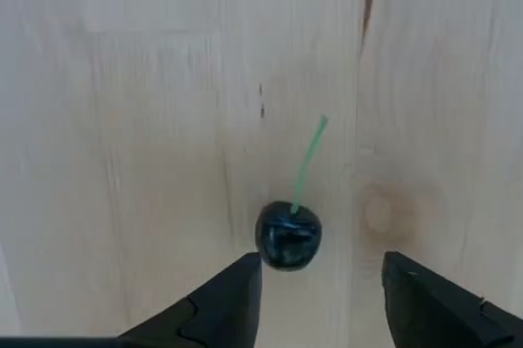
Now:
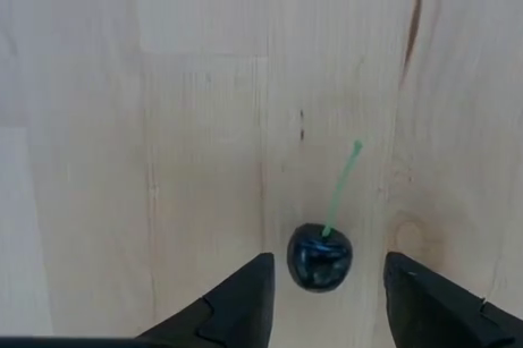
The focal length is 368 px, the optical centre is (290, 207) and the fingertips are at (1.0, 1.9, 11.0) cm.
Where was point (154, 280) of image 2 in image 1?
[123, 274]
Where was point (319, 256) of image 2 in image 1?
[288, 234]
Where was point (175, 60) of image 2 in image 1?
[124, 40]
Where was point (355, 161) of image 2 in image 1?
[321, 136]
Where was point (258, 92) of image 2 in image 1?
[213, 69]
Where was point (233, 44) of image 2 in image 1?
[184, 20]
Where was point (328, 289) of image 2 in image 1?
[298, 267]
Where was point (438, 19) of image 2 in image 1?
out of view
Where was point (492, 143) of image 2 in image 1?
[455, 112]
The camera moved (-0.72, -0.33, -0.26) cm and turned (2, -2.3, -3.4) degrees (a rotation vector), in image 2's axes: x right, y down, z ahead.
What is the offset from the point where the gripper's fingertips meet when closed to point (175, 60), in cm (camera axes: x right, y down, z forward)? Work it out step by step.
Same point in image 1: (124, 40)
Lens distortion: small
Corrected for the turn = (124, 40) rotated by (-2, 2.3, 3.4) degrees = (153, 49)
Shift in x = 153 - 175 = -22 px
Pixels from centre = 153 - 290 = -137 px
Depth = (focal length * move right - pixels from centre * move ahead) / shift = (368 * (-0.72) - (-137) * (-0.26)) / (-22) = (-264.96 - 35.62) / (-22) = -300.58 / (-22) = 13.7 cm
Right of the camera = (x - centre x) * depth / focal length = (175 - 290) * 13.7 / 368 = -4.3 cm
Down from the camera = (y - centre y) * depth / focal length = (60 - 207) * 13.7 / 368 = -5.5 cm
From the fingertips = (right, down, depth) - fingertips = (-4.3, -5.5, 13.7) - (1.0, 1.9, 11.0) = (-5.3, -7.4, 2.7) cm
Between the fingers? no
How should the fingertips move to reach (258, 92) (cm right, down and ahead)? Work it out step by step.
Same point in image 1: (213, 69)
Lens distortion: small
Corrected for the turn = (213, 69) rotated by (-2, 2.3, 3.4) degrees = (237, 81)
Shift in x = 237 - 258 = -21 px
Pixels from centre = 237 - 290 = -53 px
Depth = (focal length * move right - pixels from centre * move ahead) / shift = (368 * (-0.72) - (-53) * (-0.26)) / (-21) = (-264.96 - 13.78) / (-21) = -278.74 / (-21) = 13.3 cm
Right of the camera = (x - centre x) * depth / focal length = (258 - 290) * 13.3 / 368 = -1.2 cm
Down from the camera = (y - centre y) * depth / focal length = (92 - 207) * 13.3 / 368 = -4.2 cm
From the fingertips = (right, down, depth) - fingertips = (-1.2, -4.2, 13.3) - (1.0, 1.9, 11.0) = (-2.2, -6.1, 2.3) cm
Between the fingers? no
